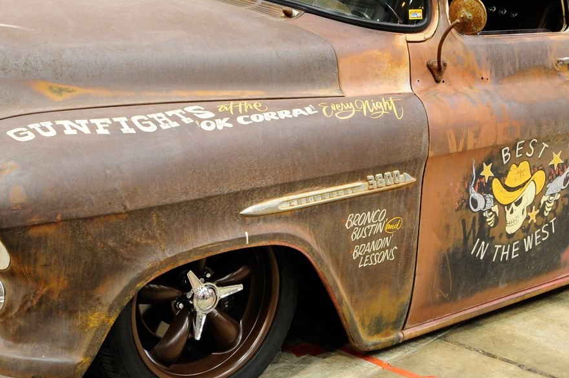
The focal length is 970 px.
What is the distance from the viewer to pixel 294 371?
11.5ft

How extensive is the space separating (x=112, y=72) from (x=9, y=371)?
2.91 feet

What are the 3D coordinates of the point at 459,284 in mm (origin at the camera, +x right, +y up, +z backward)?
(664, -360, -3680)

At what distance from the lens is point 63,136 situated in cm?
269

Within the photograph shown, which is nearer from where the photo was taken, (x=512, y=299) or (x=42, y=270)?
(x=42, y=270)

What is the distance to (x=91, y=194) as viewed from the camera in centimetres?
262

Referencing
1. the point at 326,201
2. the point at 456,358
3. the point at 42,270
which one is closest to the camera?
the point at 42,270

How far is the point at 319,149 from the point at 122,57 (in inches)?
26.4

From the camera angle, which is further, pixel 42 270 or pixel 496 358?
pixel 496 358

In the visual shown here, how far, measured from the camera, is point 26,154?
260 centimetres

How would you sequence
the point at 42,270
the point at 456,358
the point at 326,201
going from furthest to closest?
1. the point at 456,358
2. the point at 326,201
3. the point at 42,270

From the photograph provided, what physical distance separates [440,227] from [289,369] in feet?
2.41

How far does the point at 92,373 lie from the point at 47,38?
1041mm

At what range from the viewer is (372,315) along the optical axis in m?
3.43

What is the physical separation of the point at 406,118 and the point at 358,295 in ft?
2.06

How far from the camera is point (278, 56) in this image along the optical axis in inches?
125

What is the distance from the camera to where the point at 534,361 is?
374 centimetres

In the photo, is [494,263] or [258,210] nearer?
[258,210]

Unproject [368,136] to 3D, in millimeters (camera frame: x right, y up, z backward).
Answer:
(280, 173, -3205)

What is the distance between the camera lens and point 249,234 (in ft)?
9.70

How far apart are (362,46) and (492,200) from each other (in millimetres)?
807

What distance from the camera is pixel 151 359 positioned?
121 inches

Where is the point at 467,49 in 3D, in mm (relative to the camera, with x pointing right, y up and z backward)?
(686, 519, -3560)
